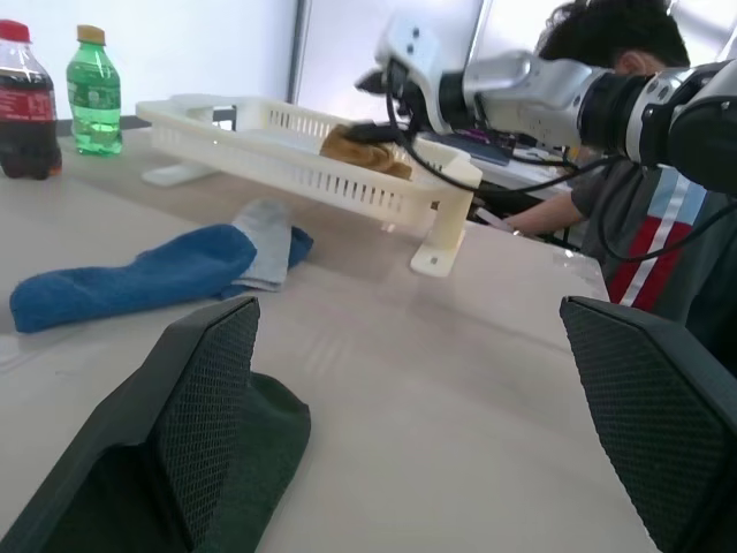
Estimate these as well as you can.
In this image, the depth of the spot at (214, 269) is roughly 0.383m.
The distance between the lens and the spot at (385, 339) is 0.374m.
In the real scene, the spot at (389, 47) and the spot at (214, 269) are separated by 0.239m, point to point.
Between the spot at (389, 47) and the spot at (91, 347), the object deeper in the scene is the spot at (389, 47).
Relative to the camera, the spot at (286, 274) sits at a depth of 0.419m.
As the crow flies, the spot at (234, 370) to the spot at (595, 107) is 0.357m.
